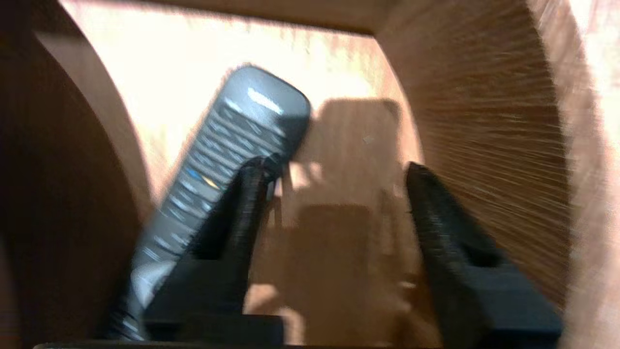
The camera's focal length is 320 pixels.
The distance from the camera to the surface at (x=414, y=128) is 8in.
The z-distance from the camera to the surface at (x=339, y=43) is 7in.
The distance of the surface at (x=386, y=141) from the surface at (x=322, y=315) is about 5in.
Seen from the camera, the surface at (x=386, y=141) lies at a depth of 8in.
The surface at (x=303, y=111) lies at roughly 7in from the camera.
